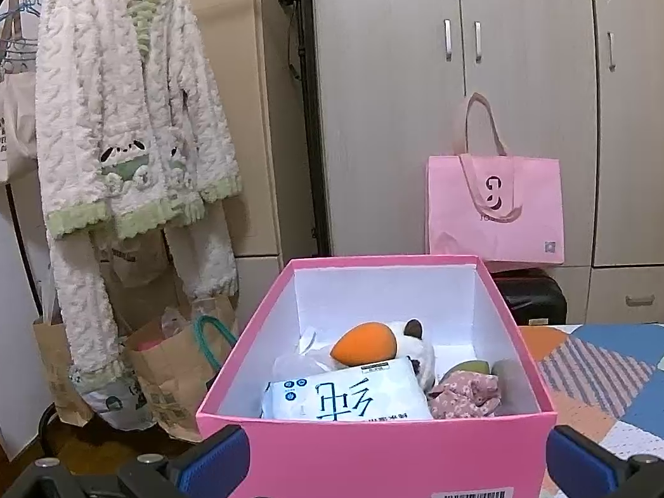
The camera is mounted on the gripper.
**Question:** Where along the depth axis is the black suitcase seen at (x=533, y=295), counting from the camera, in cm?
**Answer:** ~102 cm

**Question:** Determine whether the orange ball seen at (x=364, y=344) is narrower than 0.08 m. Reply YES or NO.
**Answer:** YES

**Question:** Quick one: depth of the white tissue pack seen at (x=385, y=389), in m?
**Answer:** ~0.35 m

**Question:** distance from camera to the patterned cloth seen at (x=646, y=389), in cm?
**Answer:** ~43 cm

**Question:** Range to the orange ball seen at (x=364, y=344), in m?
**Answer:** ~0.38 m

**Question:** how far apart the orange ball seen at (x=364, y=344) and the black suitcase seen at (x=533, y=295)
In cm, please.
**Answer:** ~73 cm

